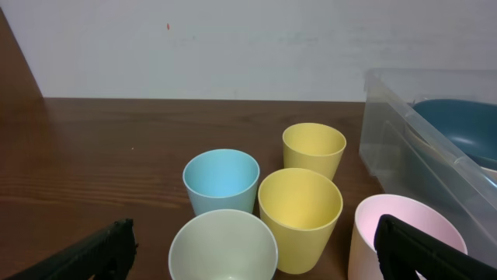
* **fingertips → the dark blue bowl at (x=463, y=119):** 17 inches
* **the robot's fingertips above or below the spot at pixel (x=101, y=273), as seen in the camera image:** Above
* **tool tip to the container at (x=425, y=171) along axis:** 5 inches
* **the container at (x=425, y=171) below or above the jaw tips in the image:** Above
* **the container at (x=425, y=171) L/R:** Right
